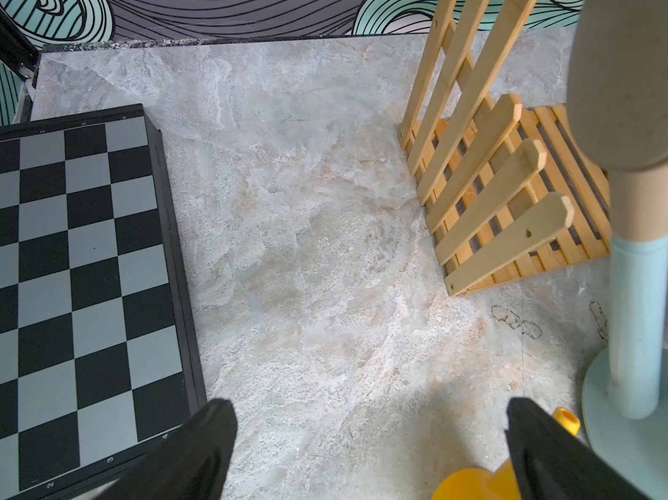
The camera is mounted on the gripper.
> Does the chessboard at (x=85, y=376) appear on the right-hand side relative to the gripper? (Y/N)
N
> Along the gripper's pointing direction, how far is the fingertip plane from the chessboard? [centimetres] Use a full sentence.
Along the tool axis, the chessboard sits beyond the tool tip by 8.9 centimetres.
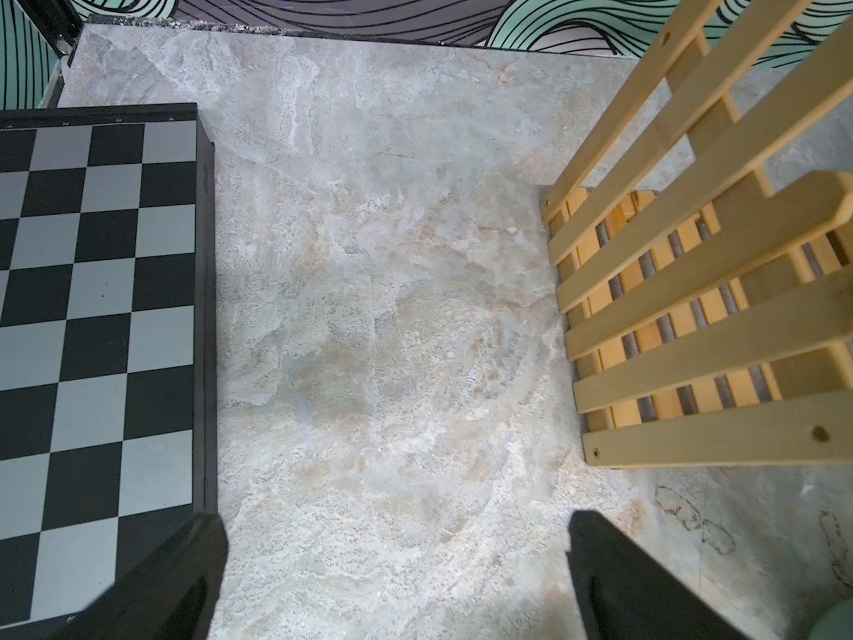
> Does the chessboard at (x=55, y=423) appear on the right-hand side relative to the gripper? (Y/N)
N
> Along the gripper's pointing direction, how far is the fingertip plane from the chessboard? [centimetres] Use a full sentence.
Along the tool axis, the chessboard sits beyond the tool tip by 8.9 centimetres.
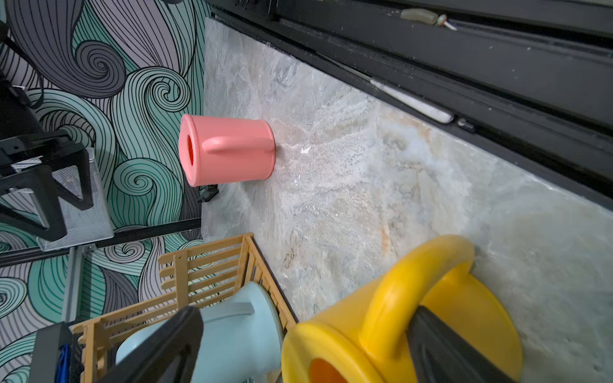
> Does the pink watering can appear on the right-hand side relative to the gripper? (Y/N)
N
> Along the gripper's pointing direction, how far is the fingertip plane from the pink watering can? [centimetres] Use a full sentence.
Along the tool axis, the pink watering can sits beyond the tool tip by 20.1 centimetres.
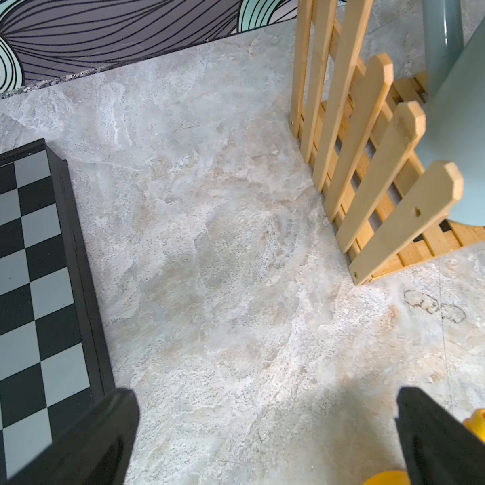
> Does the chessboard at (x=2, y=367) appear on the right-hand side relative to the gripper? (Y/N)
N
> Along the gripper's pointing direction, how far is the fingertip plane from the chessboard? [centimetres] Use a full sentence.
Along the tool axis, the chessboard sits beyond the tool tip by 10.0 centimetres.
